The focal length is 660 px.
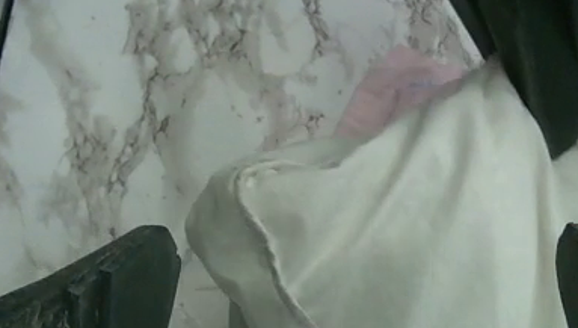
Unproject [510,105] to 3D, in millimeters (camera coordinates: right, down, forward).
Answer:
(75, -20, 213)

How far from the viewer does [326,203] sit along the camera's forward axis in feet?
0.605

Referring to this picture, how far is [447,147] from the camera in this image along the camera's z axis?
0.197 m

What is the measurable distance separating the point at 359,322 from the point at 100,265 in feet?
0.296

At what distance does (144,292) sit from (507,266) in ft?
0.380

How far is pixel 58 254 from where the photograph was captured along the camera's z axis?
1.265 ft

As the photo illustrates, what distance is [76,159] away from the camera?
1.377 ft

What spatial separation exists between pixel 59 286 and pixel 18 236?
0.968 feet

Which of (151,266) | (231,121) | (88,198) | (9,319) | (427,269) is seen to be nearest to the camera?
(9,319)

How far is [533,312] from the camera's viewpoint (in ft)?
0.657

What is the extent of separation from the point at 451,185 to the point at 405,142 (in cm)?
1.9

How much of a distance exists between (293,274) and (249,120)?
0.307m

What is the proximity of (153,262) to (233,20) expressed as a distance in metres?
0.413

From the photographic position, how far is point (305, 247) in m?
0.184

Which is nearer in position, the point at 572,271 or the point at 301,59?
the point at 572,271

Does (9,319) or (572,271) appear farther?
(572,271)

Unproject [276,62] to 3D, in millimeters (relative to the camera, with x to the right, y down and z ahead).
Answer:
(-8, -80, 524)

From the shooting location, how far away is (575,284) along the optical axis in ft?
0.413

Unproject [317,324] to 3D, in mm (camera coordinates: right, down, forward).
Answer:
(9, 45, 187)

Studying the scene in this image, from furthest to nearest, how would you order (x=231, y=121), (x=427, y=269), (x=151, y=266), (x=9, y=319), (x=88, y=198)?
(x=231, y=121) > (x=88, y=198) > (x=427, y=269) > (x=151, y=266) > (x=9, y=319)

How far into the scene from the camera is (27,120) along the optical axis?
42.3cm

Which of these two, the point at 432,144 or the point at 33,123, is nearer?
the point at 432,144

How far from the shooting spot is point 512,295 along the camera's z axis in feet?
0.649
